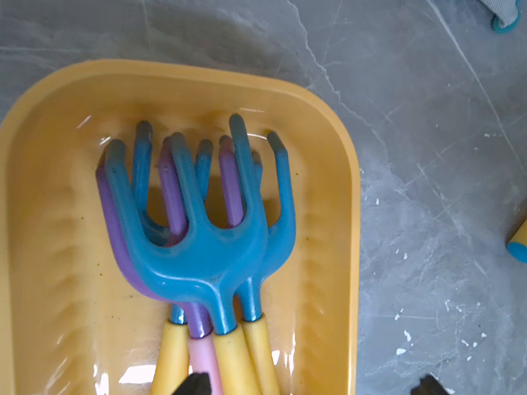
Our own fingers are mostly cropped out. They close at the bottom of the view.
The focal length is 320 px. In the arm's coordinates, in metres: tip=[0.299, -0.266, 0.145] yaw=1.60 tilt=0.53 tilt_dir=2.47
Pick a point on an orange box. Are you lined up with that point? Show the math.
Orange box: pixel (77, 328)
Where the gripper would land: (242, 284)
Gap right in the image ≈ -0.094 m
Gap up in the image ≈ -0.020 m
Image right, in the arm's axes = (cos(yaw), sin(yaw)) = (cos(1.60), sin(1.60)) = (-0.029, 1.000)
Image up, in the arm's axes = (-sin(yaw), cos(yaw)) = (-1.000, -0.029)
Move = gap right · image right + gap up · image up = -0.094 · (-0.029, 1.000) + (-0.020) · (-1.000, -0.029) = (0.023, -0.093) m
New position = tip + move = (0.299, -0.266) + (0.023, -0.093) = (0.322, -0.359) m
Length of the move = √(0.023² + (-0.093)²) = 0.096 m
Lined up (within 0.02 m)? 0.096 ≥ 0.02, so no
